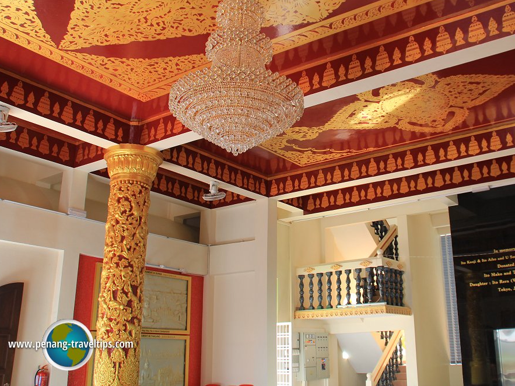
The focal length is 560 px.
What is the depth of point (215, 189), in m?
8.133
